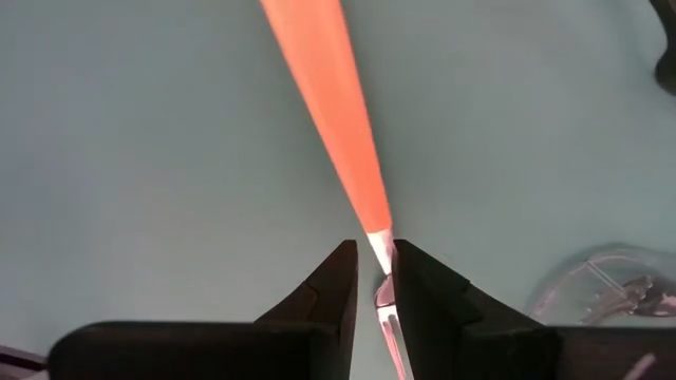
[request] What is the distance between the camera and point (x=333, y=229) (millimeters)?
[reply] I'd say 125 mm.
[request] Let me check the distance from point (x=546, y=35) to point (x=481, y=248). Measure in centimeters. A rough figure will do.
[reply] I'd say 7 cm.
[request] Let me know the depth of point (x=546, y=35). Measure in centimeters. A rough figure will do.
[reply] Somewhere near 10 cm.
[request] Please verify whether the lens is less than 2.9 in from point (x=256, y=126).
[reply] nope
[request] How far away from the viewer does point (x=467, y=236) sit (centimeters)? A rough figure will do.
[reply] About 13 cm from the camera.
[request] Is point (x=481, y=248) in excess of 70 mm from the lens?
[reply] yep
